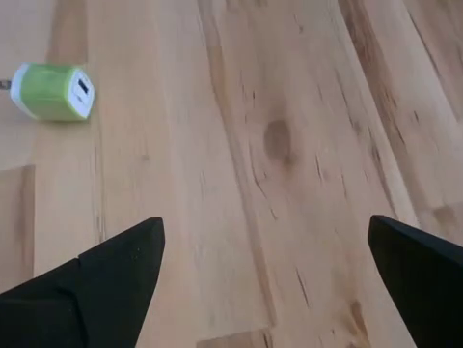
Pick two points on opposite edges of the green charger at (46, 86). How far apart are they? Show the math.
Actual size ≈ 3.4 cm
Opposite edges: (44, 120), (48, 64)
Size in pixels = √((48 - 44)² + (120 - 64)²) = 56 px
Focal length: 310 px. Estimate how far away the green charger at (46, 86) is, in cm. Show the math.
Distance from the camera = focal length × actual size / size in pixels = 310 × 3.4 / 56 = 18.8 cm
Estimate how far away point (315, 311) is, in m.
0.163
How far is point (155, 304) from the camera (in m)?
0.169
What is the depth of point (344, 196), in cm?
18.0
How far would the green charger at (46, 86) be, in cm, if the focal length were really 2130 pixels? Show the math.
Distance from the camera = focal length × actual size / size in pixels = 2130 × 3.4 / 56 = 129.3 cm
